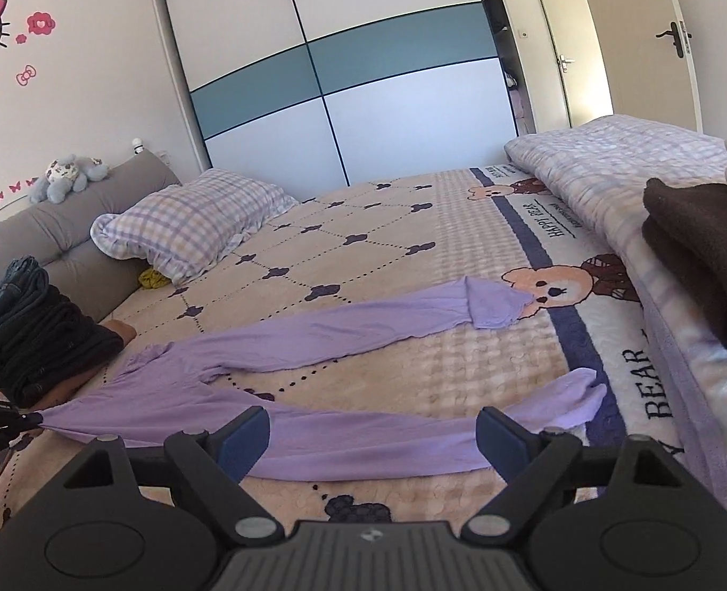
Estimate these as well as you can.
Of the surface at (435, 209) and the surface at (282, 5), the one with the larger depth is the surface at (282, 5).
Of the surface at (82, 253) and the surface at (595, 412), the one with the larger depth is the surface at (82, 253).
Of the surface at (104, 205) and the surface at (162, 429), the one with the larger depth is the surface at (104, 205).
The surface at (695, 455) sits 17.4 centimetres from the camera.
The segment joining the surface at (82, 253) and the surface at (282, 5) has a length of 152.0 centimetres.
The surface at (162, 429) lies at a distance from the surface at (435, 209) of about 77.9 centimetres.
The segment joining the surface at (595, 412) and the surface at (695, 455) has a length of 9.6 centimetres.
